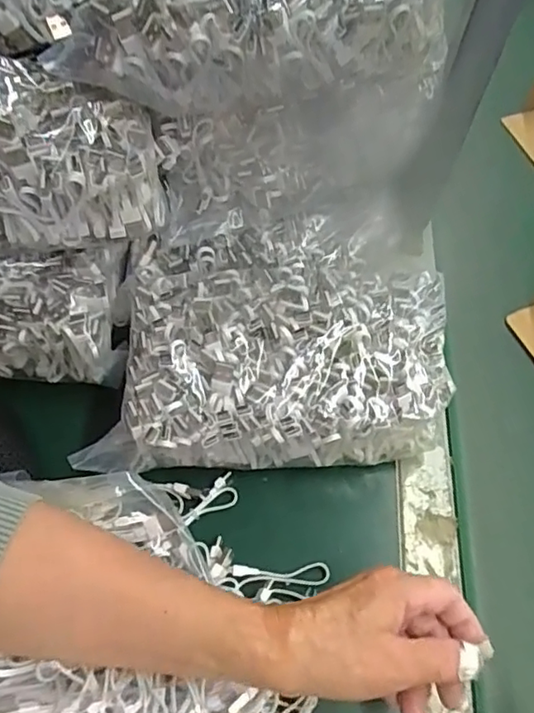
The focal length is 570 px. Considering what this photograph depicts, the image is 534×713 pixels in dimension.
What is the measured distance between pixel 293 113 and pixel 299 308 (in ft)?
0.43

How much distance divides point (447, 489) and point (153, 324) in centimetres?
24.9

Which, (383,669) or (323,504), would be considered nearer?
(383,669)

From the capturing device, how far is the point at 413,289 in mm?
402

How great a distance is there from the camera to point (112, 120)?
0.36 meters

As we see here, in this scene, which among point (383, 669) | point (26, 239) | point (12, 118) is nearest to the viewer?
point (383, 669)

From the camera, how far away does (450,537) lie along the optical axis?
40.6 cm

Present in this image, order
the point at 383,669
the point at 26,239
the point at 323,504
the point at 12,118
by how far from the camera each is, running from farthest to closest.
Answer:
the point at 323,504, the point at 26,239, the point at 12,118, the point at 383,669

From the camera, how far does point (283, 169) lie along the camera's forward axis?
40.5 cm

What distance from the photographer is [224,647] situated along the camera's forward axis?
0.963ft

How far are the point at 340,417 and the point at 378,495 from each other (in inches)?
4.46

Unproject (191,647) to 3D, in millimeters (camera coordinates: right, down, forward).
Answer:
(-39, 150, 295)

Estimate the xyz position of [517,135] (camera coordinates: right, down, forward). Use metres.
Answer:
(0.272, -0.241, 0.623)

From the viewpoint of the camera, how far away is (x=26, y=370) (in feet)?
1.42

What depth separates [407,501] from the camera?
42.5 centimetres

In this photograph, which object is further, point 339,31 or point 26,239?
point 26,239

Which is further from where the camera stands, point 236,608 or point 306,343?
point 306,343

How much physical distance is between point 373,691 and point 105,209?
1.093ft

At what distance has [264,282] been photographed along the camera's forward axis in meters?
0.41

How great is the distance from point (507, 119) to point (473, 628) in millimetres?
536

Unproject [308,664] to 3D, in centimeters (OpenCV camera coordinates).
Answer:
(2.1, 15.4, 28.6)

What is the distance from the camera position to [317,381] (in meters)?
0.37

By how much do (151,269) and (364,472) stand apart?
0.740 feet
